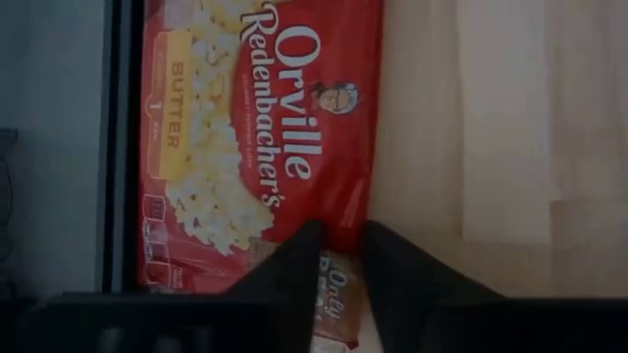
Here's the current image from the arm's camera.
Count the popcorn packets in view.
There is one popcorn packet.
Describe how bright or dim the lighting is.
Dim, with dark shadowy areas
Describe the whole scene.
A red Orville Redenbacher's butter popcorn packet lies on a pale wooden surface, turned sideways so its lettering runs vertically. Dark, blurry gripper fingers reach in from the bottom edge over the packet's lower end. A dark strip runs along the packet's left side, with a grey area beyond it.
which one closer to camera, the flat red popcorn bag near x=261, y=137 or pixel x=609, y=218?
Pixel x=609, y=218.
